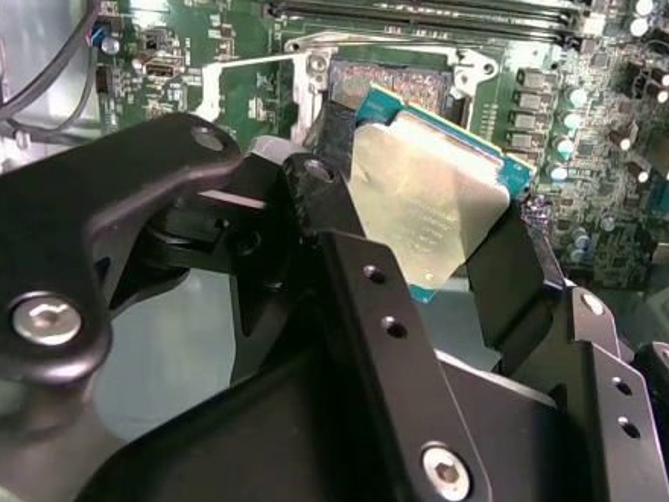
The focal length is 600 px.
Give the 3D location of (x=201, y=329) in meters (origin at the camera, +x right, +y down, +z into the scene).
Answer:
(-0.062, 0.036, 0.291)

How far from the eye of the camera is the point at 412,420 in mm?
68

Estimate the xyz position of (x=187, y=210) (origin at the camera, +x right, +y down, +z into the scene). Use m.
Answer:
(-0.025, -0.007, 0.106)

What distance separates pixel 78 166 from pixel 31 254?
2.1 cm

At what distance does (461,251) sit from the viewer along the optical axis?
0.492 ft

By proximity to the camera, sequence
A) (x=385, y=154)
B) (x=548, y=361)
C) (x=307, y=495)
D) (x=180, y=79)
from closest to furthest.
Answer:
(x=307, y=495) < (x=548, y=361) < (x=385, y=154) < (x=180, y=79)

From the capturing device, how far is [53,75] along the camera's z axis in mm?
250

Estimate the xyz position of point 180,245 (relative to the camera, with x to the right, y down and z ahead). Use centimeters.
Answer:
(-2.7, -0.1, 10.9)

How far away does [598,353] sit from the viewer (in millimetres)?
97

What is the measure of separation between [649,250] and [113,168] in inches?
11.65

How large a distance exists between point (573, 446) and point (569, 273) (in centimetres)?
27.4

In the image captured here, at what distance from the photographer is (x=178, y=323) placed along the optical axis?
0.960 feet

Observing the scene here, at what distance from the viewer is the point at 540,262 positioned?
124mm

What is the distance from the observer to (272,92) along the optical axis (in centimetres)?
29.6

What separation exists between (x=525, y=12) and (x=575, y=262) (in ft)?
0.466

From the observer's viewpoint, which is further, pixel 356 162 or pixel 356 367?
pixel 356 162

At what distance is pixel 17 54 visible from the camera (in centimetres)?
30.7

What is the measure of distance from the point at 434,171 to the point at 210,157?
0.056 m

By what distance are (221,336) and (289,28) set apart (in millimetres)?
148

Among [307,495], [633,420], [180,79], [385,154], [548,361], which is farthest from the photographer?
[180,79]

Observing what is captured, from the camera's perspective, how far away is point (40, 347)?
6.3cm

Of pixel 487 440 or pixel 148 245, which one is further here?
pixel 148 245
